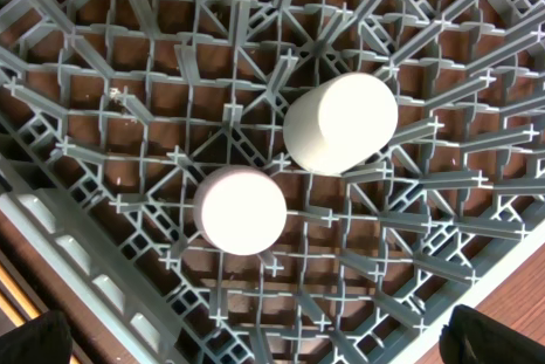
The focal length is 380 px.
Input: Would a small move of the gripper to the camera's left take it farther from the white cup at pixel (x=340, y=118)?
Output: yes
Input: Sideways bump of the white cup with the gripper: trailing edge is left or right, camera view?
Output: left
Input: Which way should the gripper drift, right or left, to bump into the grey rack at pixel (x=543, y=82)?
Output: right
